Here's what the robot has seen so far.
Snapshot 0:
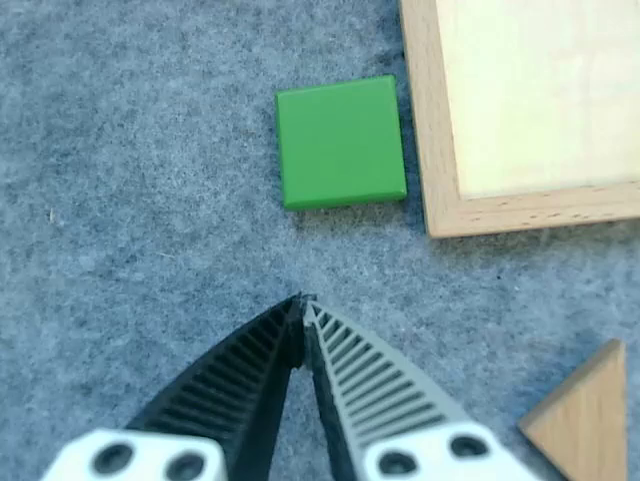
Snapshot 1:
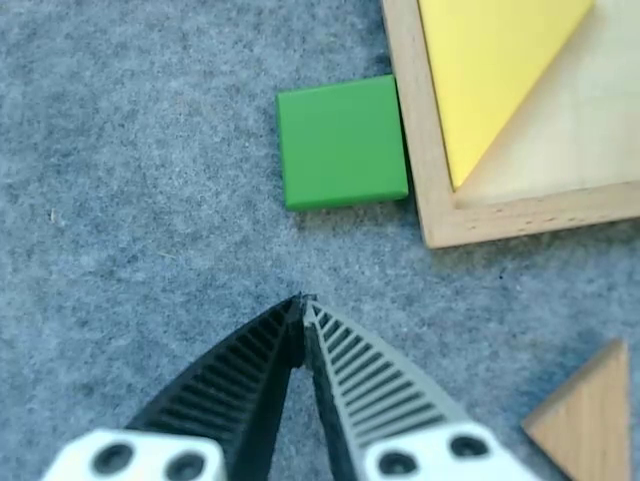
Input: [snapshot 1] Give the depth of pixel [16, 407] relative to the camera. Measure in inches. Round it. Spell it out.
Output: five inches
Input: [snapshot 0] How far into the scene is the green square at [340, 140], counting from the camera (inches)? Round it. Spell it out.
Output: five inches
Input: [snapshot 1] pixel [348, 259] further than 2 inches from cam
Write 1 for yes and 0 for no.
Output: 1
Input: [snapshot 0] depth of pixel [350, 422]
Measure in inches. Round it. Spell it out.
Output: three inches
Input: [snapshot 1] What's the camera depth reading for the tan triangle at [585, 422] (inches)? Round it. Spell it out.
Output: four inches
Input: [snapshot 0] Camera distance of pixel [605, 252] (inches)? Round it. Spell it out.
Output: five inches
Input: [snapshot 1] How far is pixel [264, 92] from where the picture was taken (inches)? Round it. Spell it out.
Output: five inches
